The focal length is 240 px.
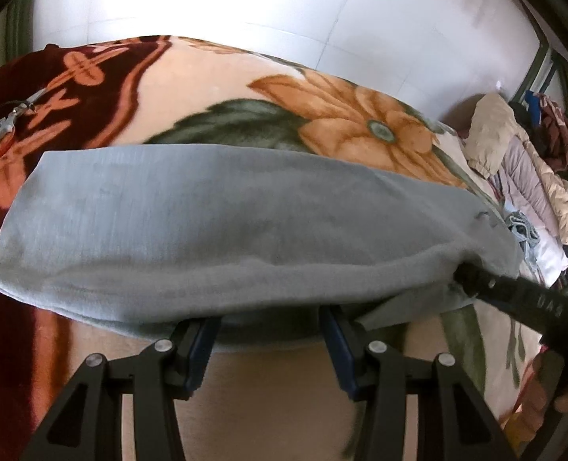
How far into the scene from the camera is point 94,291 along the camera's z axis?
0.306ft

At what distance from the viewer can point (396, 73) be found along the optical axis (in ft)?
2.09

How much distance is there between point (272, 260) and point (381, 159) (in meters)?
0.30

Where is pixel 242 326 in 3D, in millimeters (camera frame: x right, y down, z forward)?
(-20, 48, 114)

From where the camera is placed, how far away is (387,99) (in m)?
0.53

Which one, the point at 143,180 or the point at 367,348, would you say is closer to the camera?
the point at 367,348

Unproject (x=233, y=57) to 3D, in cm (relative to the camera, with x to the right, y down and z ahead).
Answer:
(-9.2, -33.6, 37.7)

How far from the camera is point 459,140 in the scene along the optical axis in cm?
64.5

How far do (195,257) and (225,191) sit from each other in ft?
0.19

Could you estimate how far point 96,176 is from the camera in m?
0.14

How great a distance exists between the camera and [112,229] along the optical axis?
0.12m

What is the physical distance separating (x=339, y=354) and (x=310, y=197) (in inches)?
5.25

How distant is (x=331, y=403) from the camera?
0.343 feet

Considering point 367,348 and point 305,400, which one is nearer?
point 367,348

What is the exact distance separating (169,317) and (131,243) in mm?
55

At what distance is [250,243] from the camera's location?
14.9 centimetres

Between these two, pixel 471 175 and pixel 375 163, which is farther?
pixel 471 175
